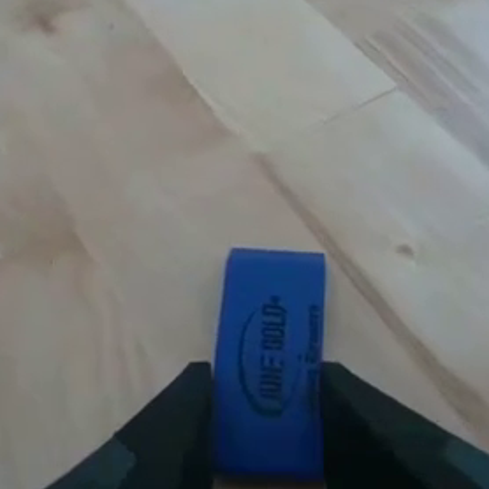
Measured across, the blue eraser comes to 0.8 inches.
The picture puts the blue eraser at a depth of 4.1 inches.
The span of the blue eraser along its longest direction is 1.7 inches.
